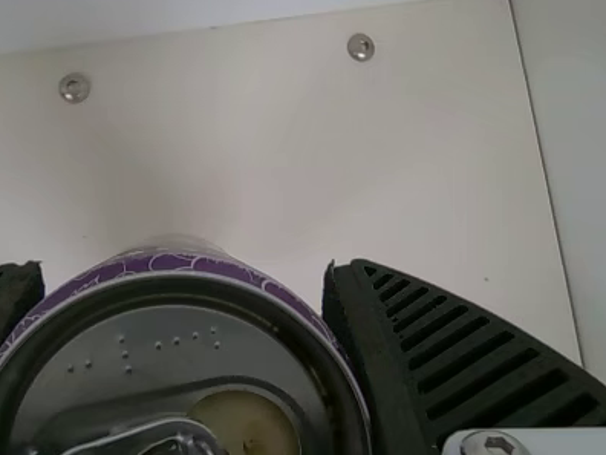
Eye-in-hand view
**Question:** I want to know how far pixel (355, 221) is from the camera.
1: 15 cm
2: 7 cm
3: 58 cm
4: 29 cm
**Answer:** 4

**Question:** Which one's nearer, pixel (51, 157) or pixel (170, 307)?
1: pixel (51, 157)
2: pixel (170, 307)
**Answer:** 2

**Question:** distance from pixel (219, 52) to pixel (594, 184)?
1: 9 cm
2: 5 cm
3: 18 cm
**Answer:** 3

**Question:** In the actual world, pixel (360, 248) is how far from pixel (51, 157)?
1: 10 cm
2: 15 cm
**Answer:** 2

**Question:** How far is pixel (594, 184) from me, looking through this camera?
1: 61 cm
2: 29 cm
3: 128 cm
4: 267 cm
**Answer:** 2

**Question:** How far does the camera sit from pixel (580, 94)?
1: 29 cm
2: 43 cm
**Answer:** 1

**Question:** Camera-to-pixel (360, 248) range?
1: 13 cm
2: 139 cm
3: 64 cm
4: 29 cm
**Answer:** 4

